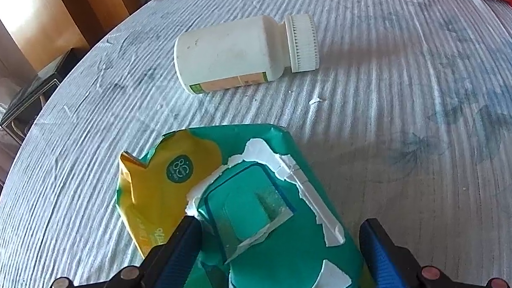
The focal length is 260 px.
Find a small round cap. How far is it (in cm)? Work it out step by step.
Pixel: (301, 32)
Opposite edges: (288, 44), (317, 40)
Apparent size = √((317 - 288)² + (44 - 40)²) = 29 px
Actual size ≈ 1.9 cm
Distance = focal length · actual size / apparent size = 260 · 1.9 / 29 = 17.0 cm
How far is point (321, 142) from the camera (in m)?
0.16
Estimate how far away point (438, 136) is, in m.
0.15
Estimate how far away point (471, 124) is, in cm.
14.9
